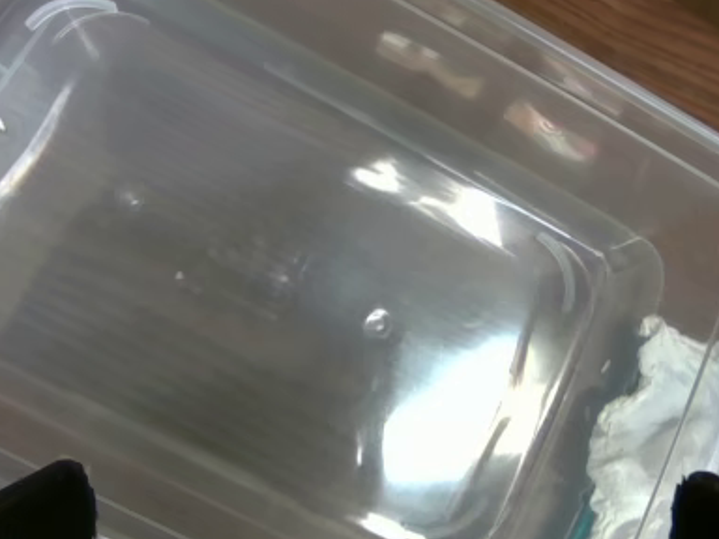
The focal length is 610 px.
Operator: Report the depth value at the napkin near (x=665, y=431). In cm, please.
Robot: 24.8 centimetres
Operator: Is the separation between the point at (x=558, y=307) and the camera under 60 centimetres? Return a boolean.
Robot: True
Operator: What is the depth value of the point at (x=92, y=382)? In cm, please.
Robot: 25.5 centimetres
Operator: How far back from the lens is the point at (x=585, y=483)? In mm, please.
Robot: 264 millimetres
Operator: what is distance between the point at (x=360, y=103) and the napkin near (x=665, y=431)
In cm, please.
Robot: 19.7 centimetres
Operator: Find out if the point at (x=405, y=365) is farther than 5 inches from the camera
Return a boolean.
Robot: True
